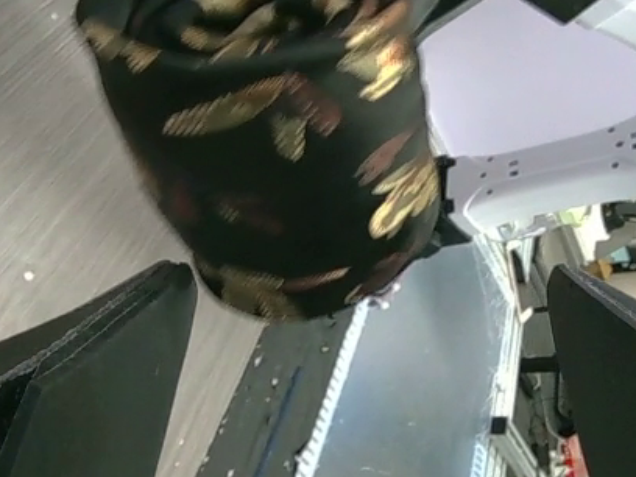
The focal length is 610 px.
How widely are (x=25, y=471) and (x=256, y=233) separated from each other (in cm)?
5.3

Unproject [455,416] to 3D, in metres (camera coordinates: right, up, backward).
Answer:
(0.193, -0.248, -0.856)

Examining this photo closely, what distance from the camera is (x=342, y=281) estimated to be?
5.15 inches

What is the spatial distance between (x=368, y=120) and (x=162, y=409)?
7.5 centimetres

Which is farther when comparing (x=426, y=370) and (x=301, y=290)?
(x=426, y=370)

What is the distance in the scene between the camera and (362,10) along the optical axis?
119 mm

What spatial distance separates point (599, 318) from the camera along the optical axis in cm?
11.1

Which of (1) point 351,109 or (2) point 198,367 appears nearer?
(1) point 351,109

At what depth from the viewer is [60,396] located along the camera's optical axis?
0.303 feet

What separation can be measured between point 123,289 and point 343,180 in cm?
4.7

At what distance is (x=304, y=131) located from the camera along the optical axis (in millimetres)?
105

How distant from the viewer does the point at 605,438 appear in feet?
0.359

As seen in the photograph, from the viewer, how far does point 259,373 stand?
1.774ft

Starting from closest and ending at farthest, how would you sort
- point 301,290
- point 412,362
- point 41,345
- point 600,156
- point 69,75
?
point 41,345
point 301,290
point 69,75
point 600,156
point 412,362

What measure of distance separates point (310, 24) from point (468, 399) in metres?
0.850

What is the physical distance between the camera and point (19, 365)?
8.7cm

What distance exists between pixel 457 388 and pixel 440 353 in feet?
0.240

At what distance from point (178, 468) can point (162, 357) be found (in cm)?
36.0

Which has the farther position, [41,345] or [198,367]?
[198,367]

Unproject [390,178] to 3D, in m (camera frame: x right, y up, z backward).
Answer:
(0.014, 0.012, -0.118)

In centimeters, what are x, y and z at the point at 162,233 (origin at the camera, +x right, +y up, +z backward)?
(-11.5, 0.5, -47.3)

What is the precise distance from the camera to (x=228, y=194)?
114mm

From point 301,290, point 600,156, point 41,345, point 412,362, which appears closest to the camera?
point 41,345
